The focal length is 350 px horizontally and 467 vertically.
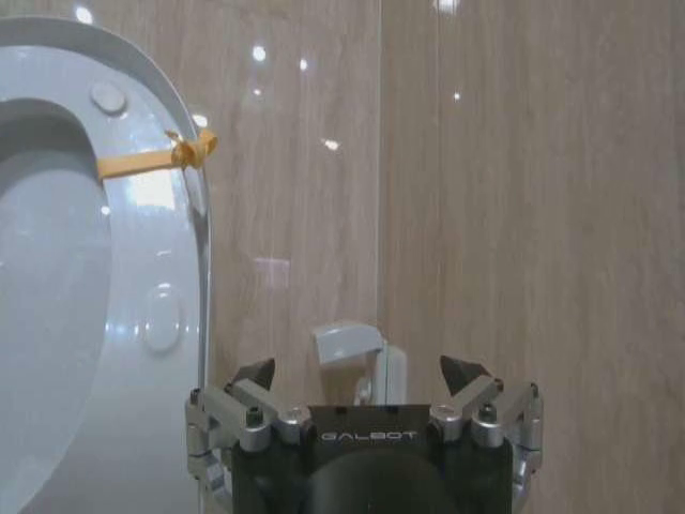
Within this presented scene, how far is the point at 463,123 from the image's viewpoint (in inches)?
15.31

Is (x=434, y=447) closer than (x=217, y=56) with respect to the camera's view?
Yes

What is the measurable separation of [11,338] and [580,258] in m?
0.504

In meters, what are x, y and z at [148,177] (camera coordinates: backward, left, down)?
(-0.341, 0.197, -0.066)

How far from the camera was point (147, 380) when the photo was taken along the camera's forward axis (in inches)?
10.69

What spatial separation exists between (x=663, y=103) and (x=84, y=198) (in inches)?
19.90

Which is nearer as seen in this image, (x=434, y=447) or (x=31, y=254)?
(x=434, y=447)

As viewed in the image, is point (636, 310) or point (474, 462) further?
point (636, 310)

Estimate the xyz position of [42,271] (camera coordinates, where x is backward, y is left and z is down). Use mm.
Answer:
(-358, 317, 4)

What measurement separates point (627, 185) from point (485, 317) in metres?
0.153

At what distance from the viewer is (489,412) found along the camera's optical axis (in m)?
0.121

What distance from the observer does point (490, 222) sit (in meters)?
0.335

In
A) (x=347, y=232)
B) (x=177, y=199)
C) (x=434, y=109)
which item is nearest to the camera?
(x=177, y=199)

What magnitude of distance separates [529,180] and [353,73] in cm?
47.0

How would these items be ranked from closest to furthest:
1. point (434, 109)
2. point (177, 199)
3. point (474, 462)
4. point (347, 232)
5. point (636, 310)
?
point (474, 462), point (636, 310), point (177, 199), point (434, 109), point (347, 232)

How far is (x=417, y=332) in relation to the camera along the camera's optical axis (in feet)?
1.564

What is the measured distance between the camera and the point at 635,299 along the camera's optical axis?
0.663 ft

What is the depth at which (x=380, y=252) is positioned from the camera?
2.067 feet

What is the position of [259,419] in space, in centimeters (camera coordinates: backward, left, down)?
(-12.3, 3.1, 4.1)

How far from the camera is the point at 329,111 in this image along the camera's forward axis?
25.63 inches

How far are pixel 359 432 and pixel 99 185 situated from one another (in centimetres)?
40.4

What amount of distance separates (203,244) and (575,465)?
32.3cm

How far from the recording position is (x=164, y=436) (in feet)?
0.865
